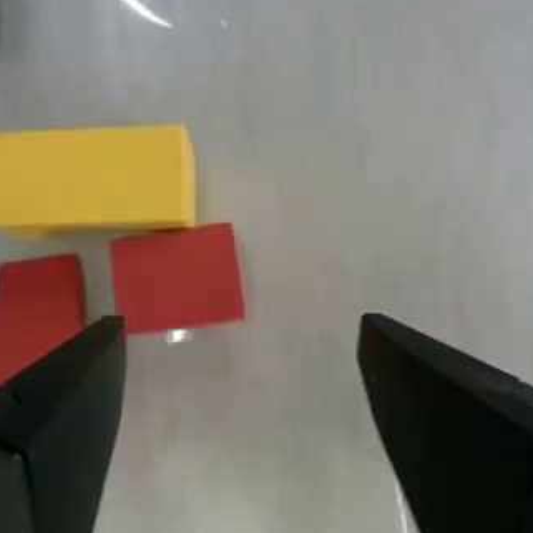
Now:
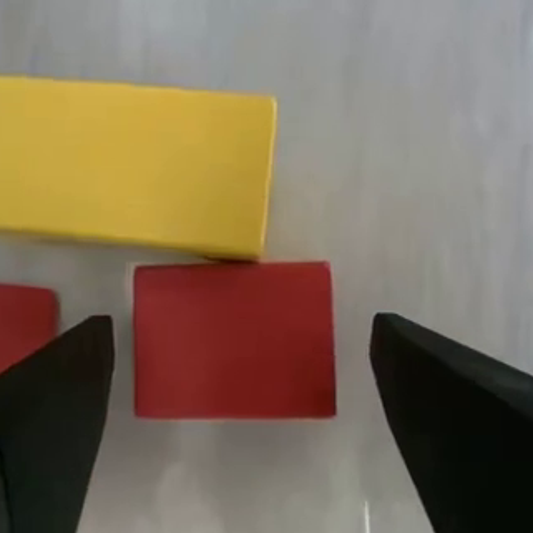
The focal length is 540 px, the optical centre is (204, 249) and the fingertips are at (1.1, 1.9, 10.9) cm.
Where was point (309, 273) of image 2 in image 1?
[218, 230]
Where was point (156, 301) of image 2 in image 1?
[126, 260]
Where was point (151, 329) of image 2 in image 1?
[124, 278]
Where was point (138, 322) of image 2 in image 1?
[115, 275]
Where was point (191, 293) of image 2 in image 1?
[148, 252]
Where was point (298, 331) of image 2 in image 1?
[215, 267]
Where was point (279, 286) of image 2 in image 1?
[200, 241]
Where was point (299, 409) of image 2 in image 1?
[222, 316]
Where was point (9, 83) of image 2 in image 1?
[19, 138]
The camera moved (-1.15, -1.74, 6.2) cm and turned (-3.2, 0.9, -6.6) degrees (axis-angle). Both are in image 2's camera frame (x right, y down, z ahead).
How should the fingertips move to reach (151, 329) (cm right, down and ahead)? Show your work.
Match in image 1: (124, 278)
Lens distortion: small
With the camera's turn undone = (124, 278) rotated by (3.2, -0.9, 6.6) degrees = (114, 238)
Shift in y = 238 - 329 = -91 px
Pixels from centre = 238 - 249 = -11 px
Depth = (focal length * move down - pixels from centre * move ahead) / shift = (540 * (-1.74) - (-11) * 6.2) / (-91) = (-939.6 - (-68.2)) / (-91) = -871.4 / (-91) = 9.6 cm
Right of the camera = (x - centre x) * depth / focal length = (151 - 204) * 9.6 / 540 = -0.9 cm
Down from the camera = (y - centre y) * depth / focal length = (329 - 249) * 9.6 / 540 = 1.4 cm
Offset = (right, down, depth) - fingertips = (-0.9, 1.4, 9.6) - (1.1, 1.9, 10.9) = (-2.0, -0.5, -1.3) cm
Is that point where the fingertips would close? yes
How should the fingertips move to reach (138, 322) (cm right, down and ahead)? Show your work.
Match in image 1: (115, 275)
Lens distortion: small
With the camera's turn undone = (115, 275) rotated by (3.2, -0.9, 6.6) degrees = (106, 234)
Shift in y = 234 - 322 = -88 px
Pixels from centre = 234 - 249 = -15 px
Depth = (focal length * move down - pixels from centre * move ahead) / shift = (540 * (-1.74) - (-15) * 6.2) / (-88) = (-939.6 - (-93)) / (-88) = -846.6 / (-88) = 9.6 cm
Right of the camera = (x - centre x) * depth / focal length = (138 - 204) * 9.6 / 540 = -1.2 cm
Down from the camera = (y - centre y) * depth / focal length = (322 - 249) * 9.6 / 540 = 1.3 cm
Offset = (right, down, depth) - fingertips = (-1.2, 1.3, 9.6) - (1.1, 1.9, 10.9) = (-2.3, -0.6, -1.3) cm
Is that point where the fingertips would close? maybe
